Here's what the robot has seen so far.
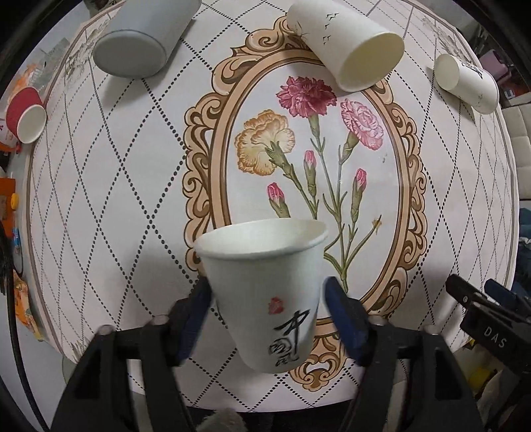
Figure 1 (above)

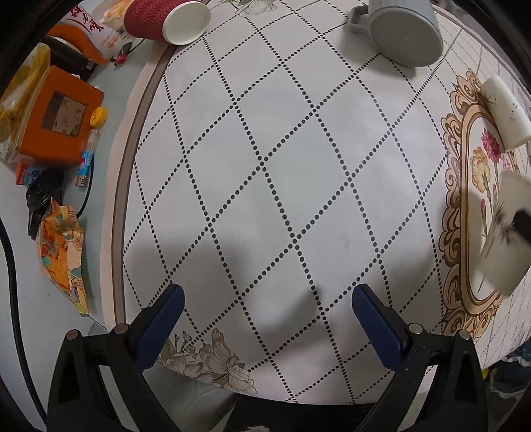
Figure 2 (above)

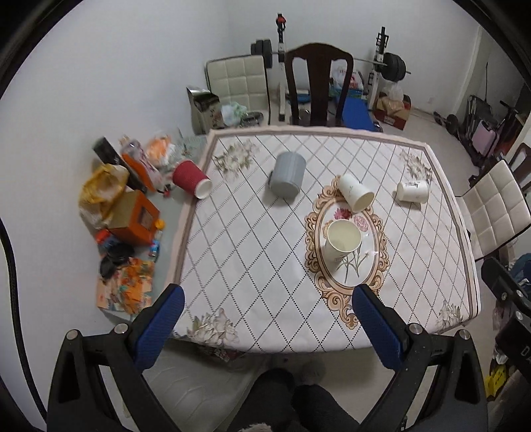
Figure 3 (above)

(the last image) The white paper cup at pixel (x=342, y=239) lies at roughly 0.39 metres from the camera.
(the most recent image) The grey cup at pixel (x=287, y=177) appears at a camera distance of 0.48 metres.
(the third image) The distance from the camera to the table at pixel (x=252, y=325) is 0.40 metres.
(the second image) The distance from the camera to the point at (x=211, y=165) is 0.16 metres.
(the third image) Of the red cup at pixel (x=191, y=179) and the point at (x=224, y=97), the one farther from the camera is the point at (x=224, y=97).
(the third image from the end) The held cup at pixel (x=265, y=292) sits 0.08 metres from the camera.
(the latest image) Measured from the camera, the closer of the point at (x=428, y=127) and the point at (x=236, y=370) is the point at (x=236, y=370).
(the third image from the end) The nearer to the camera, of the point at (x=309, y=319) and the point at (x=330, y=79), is the point at (x=309, y=319).
